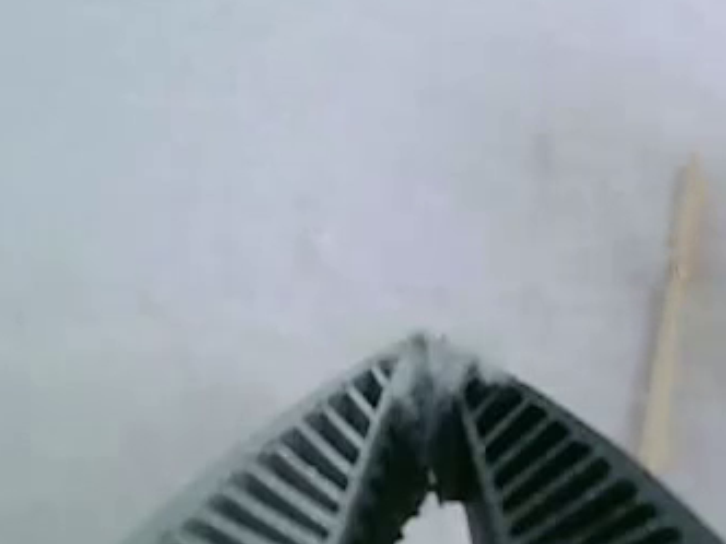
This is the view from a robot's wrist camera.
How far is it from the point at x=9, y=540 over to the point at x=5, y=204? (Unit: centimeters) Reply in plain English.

The vector from the point at x=9, y=540 to the point at x=5, y=204 has a length of 8.0 cm.

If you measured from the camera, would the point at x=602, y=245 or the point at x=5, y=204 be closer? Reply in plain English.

Of the point at x=602, y=245 and the point at x=5, y=204, nearest the camera position is the point at x=602, y=245.

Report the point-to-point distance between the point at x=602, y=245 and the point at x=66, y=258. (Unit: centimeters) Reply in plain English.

The direct distance between the point at x=602, y=245 and the point at x=66, y=258 works out to 12.1 cm.

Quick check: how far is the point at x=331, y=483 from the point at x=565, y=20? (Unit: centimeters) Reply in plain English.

The direct distance between the point at x=331, y=483 and the point at x=565, y=20 works out to 15.7 cm.

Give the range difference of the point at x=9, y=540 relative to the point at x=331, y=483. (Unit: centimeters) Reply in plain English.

From the camera, the point at x=9, y=540 is more distant than the point at x=331, y=483 by 9.8 cm.

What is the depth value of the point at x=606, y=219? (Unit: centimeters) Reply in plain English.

In this image, the depth of the point at x=606, y=219 is roughly 20.8 cm.

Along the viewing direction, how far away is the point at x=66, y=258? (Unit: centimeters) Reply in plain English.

The distance from the camera to the point at x=66, y=258 is 23.6 cm.

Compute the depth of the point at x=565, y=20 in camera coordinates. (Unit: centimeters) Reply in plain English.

Seen from the camera, the point at x=565, y=20 lies at a depth of 23.4 cm.

